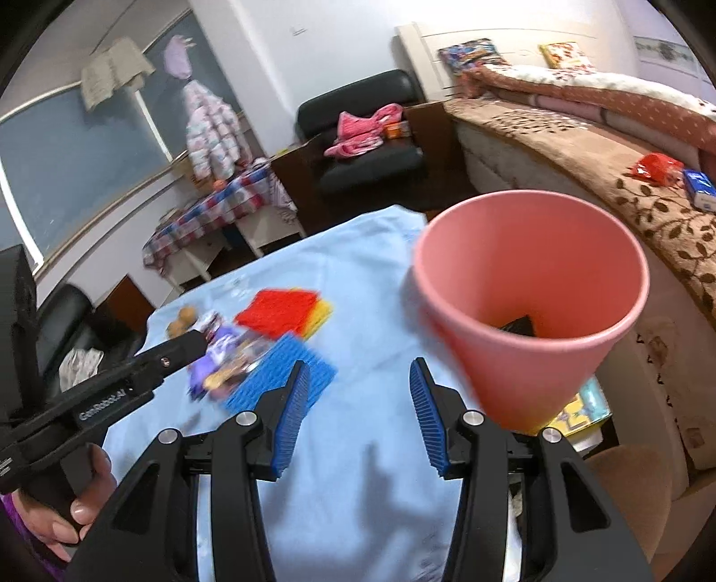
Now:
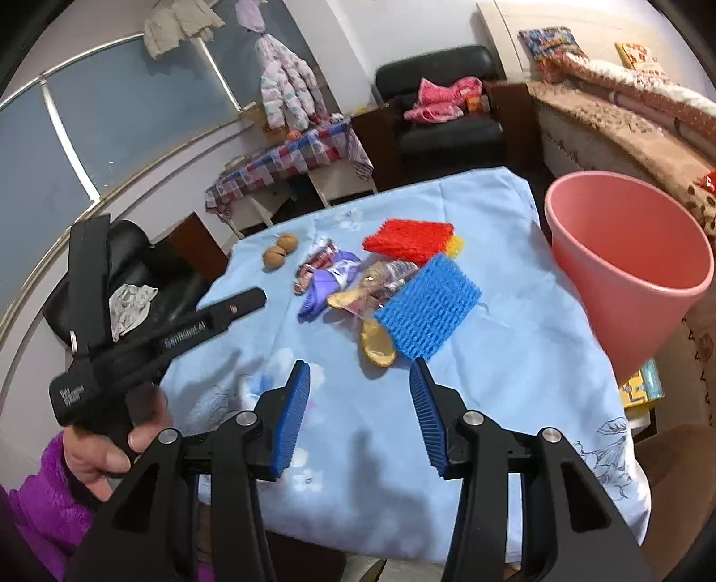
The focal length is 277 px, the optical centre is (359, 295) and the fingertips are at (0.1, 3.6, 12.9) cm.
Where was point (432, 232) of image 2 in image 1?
[294, 302]
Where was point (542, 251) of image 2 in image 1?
[412, 308]
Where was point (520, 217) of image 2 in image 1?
[396, 267]
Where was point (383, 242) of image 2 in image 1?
[251, 319]
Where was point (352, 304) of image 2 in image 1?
[219, 388]
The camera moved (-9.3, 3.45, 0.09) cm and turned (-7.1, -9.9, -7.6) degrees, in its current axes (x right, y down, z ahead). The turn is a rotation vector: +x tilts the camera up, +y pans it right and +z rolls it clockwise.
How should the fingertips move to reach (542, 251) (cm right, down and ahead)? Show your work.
Match in image 1: (412, 308)
Lens distortion: too large to triangulate
Depth by eye ≈ 22.6 cm
Right of the camera ≈ 18.0 cm
Down from the camera ≈ -4.3 cm
From the fingertips = (right, down, depth) − fingertips = (18.0, -4.3, 22.6) − (0.1, 3.6, 12.9) = (17.9, -7.9, 9.7) cm
Between the fingers? no
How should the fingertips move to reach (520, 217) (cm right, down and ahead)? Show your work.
Match in image 1: (396, 267)
Lens distortion: too large to triangulate
Depth by eye ≈ 27.3 cm
Right of the camera ≈ 18.8 cm
Down from the camera ≈ -9.1 cm
From the fingertips = (right, down, depth) − fingertips = (18.8, -9.1, 27.3) − (0.1, 3.6, 12.9) = (18.7, -12.7, 14.4) cm
Between the fingers? no
